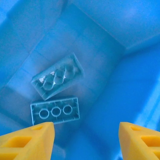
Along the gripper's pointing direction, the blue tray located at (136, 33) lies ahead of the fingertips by 5 inches.
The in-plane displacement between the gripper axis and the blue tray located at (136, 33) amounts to 3 inches right and 2 inches up.
